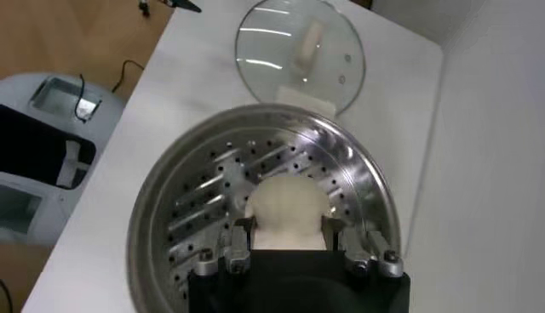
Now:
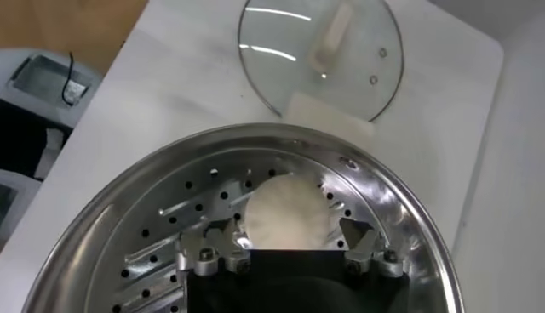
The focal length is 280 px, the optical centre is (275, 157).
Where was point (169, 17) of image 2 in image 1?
[180, 40]
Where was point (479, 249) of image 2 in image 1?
[432, 204]
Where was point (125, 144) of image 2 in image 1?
[153, 138]
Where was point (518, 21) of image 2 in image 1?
[453, 29]
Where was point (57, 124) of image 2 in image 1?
[74, 137]
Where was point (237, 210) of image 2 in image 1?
[246, 169]
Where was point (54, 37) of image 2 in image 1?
[62, 62]
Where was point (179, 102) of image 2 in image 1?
[192, 104]
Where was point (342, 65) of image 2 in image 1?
[317, 69]
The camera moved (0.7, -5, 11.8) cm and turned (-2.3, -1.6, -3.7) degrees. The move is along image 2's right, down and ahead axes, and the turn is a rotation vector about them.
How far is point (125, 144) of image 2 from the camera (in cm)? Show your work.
In image 1: (153, 138)
Lens distortion: small
Without the rotation = (153, 138) rotated by (2.3, 1.6, 3.7) degrees = (164, 119)
Parallax in x = 164 − 125 = 39 px
Pixels from centre = 164 − 275 = -111 px
Depth = (focal length × move right − pixels from centre × move ahead) ÷ parallax = (280 × 0.7 − (-111) × 11.8) ÷ 39 = (196 − (-1309.8)) ÷ 39 = 1505.8 ÷ 39 = 38.6 cm
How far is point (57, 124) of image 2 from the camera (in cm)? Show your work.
In image 1: (74, 137)
Lens distortion: small
Without the rotation = (74, 137) rotated by (2.3, 1.6, 3.7) degrees = (87, 114)
Parallax in x = 87 − 57 = 30 px
Pixels from centre = 87 − 275 = -188 px
Depth = (focal length × move right − pixels from centre × move ahead) ÷ parallax = (280 × 0.7 − (-188) × 11.8) ÷ 30 = (196 − (-2218.4)) ÷ 30 = 2414.4 ÷ 30 = 80.5 cm
